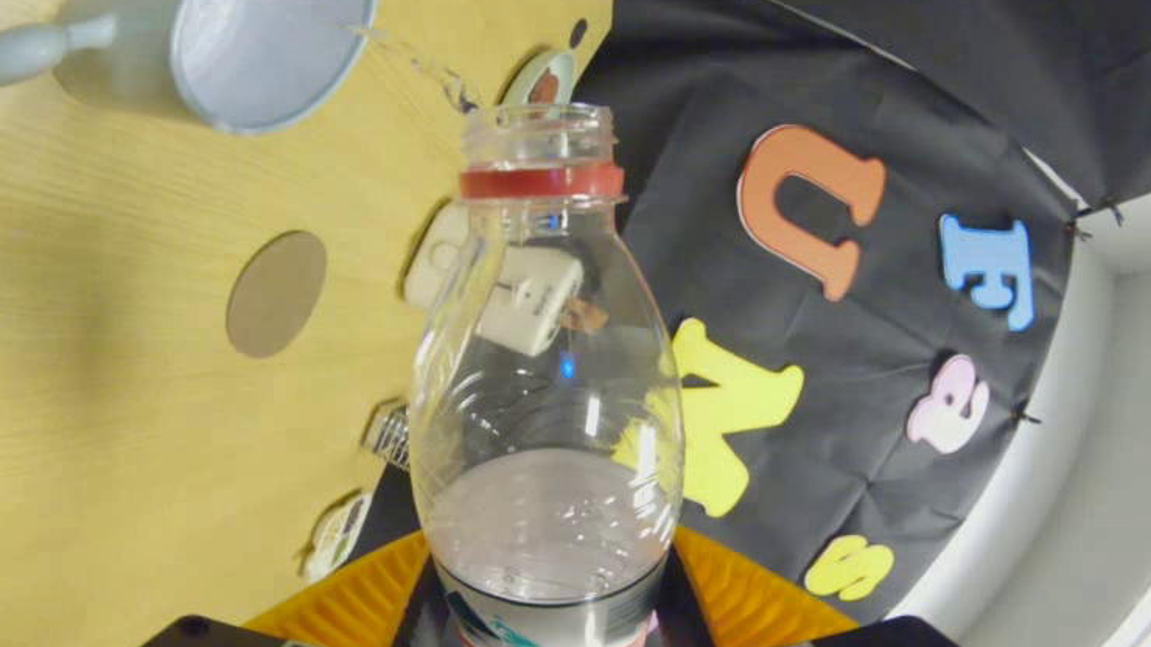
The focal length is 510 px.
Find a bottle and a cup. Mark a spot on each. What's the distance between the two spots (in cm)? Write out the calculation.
Bottle: at (546, 411), depth: about 9.4 cm
Cup: at (224, 24), depth: about 9.2 cm
Difference in the image plane: about 14.6 cm
Depth difference = 9.4 - 9.2 = 0.2 cm
Distance = sqrt(difference in the image plane^2 + depth difference^2) = sqrt(14.6^2 + 0.2^2) = 14.6 cm
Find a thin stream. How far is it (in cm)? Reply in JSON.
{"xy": [414, 61], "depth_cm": 34.0}
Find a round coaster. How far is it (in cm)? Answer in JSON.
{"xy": [276, 294], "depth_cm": 33.4}
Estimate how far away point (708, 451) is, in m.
0.869
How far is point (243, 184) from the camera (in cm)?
25.1
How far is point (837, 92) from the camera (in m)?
0.829
